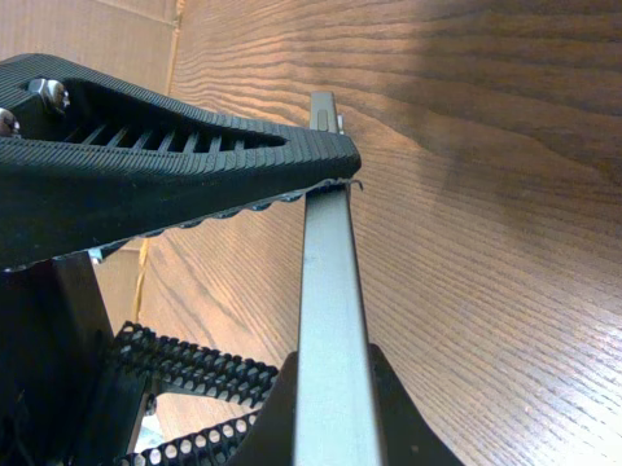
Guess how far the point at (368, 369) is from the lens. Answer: roughly 6.4 centimetres
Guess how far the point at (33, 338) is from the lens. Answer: roughly 10.6 centimetres
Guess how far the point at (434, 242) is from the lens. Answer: roughly 20.7 centimetres
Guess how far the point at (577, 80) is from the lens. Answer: roughly 15.4 centimetres
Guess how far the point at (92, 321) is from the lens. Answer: roughly 13.5 centimetres
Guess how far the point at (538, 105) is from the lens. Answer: roughly 16.6 centimetres
